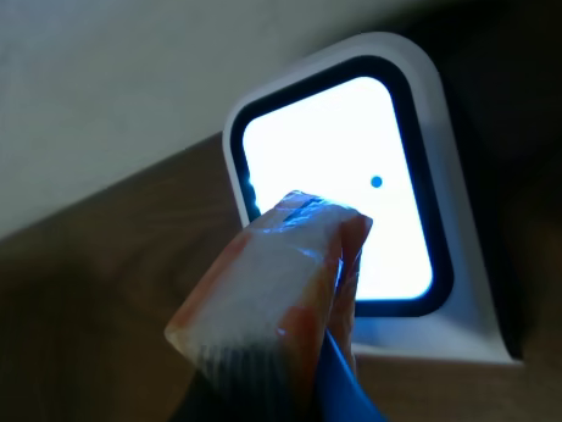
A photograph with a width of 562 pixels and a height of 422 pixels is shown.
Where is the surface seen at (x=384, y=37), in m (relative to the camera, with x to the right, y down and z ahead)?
(0.032, -0.054, 0.123)

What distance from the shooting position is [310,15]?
0.589 feet

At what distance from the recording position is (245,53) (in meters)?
0.200

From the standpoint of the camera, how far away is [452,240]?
116 millimetres

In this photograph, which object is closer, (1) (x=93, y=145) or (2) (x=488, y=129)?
(2) (x=488, y=129)

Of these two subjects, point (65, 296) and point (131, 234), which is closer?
point (131, 234)

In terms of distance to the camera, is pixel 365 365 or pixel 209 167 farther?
pixel 209 167

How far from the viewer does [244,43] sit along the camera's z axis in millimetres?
193

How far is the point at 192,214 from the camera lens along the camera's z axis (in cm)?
29.9

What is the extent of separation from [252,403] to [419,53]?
10.6 centimetres

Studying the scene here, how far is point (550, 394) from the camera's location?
0.511 ft

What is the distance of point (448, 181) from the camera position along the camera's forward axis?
0.376 feet

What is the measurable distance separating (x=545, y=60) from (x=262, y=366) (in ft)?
0.592

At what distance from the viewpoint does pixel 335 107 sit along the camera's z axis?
132mm

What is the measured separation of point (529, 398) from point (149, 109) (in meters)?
0.245

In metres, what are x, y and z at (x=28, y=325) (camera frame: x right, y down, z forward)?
(-0.309, 0.139, 0.463)

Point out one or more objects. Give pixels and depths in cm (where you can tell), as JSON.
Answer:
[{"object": "small crinkled plastic packet", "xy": [270, 281]}, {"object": "lit scanner", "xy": [361, 140], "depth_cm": 12.8}]

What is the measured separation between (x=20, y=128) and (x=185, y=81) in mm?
129
